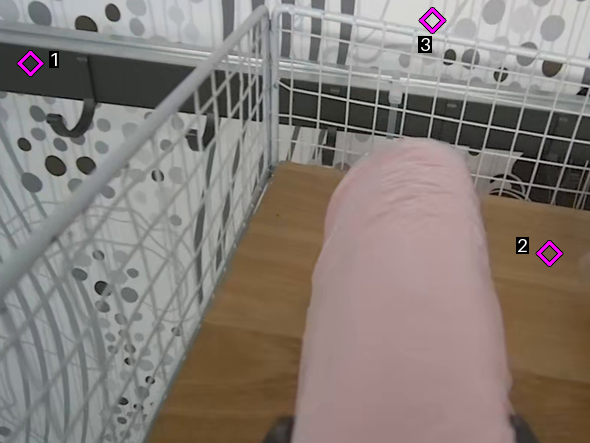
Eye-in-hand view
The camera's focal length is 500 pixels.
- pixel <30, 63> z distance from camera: 307 millimetres
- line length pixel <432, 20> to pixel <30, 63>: 232 millimetres
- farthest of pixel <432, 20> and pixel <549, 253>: Pixel <432, 20>
